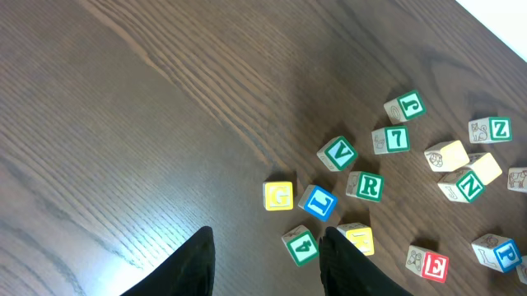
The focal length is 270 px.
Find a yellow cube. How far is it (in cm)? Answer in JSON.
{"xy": [277, 189], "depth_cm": 29.3}
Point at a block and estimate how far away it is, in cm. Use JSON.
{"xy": [495, 247], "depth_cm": 31.1}
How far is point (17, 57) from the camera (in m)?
0.307
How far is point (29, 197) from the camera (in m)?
0.295
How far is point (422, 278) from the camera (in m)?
0.331
